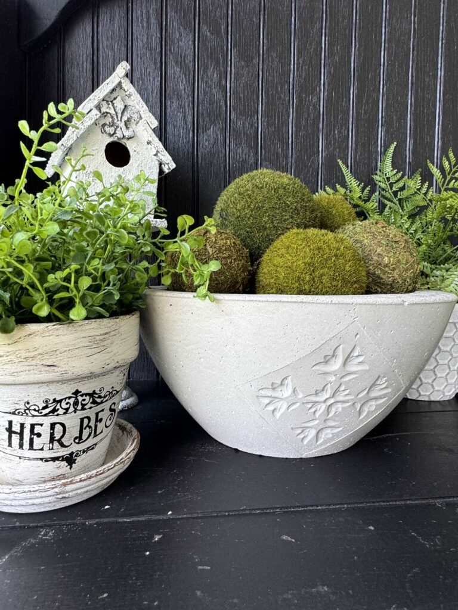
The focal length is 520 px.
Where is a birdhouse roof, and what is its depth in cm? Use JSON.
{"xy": [98, 111], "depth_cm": 56.2}
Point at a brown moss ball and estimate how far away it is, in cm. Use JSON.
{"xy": [385, 256], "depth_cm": 47.1}
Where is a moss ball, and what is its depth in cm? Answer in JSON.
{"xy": [310, 265], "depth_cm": 42.6}
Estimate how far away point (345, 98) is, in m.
0.729
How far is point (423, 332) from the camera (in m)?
0.430
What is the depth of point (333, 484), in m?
0.424
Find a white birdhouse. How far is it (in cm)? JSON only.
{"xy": [114, 134], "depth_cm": 58.0}
